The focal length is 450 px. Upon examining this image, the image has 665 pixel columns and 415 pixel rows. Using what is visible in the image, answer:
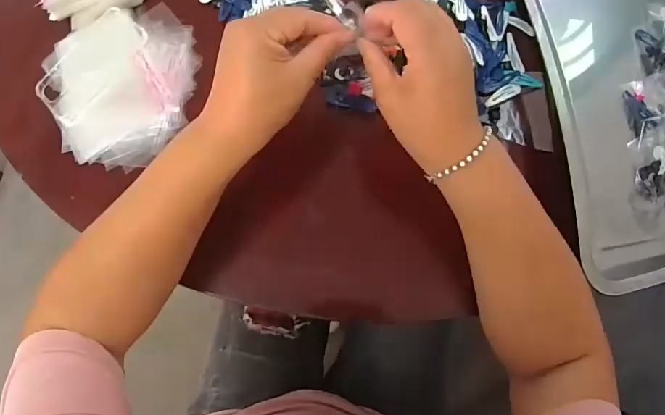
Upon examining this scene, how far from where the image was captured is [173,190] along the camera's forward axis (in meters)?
0.281

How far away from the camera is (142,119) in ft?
1.298

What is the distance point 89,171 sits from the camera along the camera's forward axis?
39.6cm

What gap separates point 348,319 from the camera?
68.8 cm

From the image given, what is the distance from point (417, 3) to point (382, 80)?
0.196ft

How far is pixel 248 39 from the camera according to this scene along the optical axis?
0.270m

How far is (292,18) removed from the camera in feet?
0.919

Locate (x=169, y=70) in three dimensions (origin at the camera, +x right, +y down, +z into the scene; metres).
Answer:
(-0.163, -0.136, 0.412)

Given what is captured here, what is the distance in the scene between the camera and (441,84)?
0.911 feet

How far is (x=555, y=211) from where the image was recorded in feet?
1.105

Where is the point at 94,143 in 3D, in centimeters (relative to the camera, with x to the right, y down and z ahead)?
(-23.3, -5.7, 39.2)

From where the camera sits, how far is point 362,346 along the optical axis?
671 mm

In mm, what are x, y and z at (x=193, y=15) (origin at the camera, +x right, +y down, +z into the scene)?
(-150, -209, 438)
